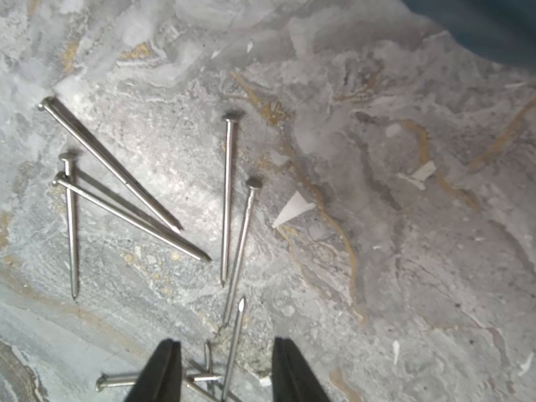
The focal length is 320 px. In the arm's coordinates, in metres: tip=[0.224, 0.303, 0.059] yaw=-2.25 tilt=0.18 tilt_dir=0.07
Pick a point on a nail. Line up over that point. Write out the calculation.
Nail: at (48, 104)
Where the gripper would land: (250, 261)
Error right in the picture ~ -0.082 m
Error up in the picture ~ 0.064 m
Picture right, in the arm's axes = (cos(yaw), sin(yaw)) = (cos(-2.25), sin(-2.25)) = (-0.628, -0.778)
Picture up, in the arm's axes = (-sin(yaw), cos(yaw)) = (0.778, -0.628)
Move = error right * picture right + error up * picture up = -0.082 * (-0.628, -0.778) + 0.064 * (0.778, -0.628) = (0.101, 0.024) m
Target = tip + move = (0.224, 0.303) + (0.101, 0.024) = (0.325, 0.327) m
Length of the move = sqrt(0.101**2 + 0.024**2) = 0.104 m
Lined up before the move (within 0.02 m)? 0.104 >= 0.02, so no
